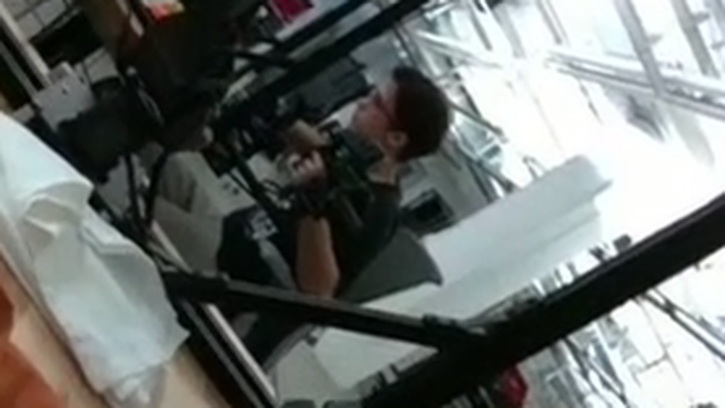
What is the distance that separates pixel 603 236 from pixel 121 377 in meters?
3.956

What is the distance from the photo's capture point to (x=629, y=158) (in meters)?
4.607

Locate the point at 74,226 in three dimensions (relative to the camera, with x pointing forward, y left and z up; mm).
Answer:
(610, 214, -16)

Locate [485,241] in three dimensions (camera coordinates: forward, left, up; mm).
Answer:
(4232, -581, -195)

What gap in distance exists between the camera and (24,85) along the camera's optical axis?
745 mm

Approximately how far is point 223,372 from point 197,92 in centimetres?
27.9

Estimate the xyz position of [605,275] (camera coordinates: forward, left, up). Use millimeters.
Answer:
(799, -217, -68)

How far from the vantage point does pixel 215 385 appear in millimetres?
829

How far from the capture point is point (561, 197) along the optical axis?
4.285 meters

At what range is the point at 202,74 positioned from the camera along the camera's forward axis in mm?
749

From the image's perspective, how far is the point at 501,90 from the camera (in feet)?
15.930

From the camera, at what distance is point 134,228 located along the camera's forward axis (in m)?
0.790

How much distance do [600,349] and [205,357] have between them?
4013mm

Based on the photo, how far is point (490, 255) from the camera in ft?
13.864

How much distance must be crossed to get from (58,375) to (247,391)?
0.358 m

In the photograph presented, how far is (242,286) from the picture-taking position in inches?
32.15

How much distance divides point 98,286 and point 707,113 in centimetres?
407.9

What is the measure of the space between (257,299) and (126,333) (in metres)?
0.204
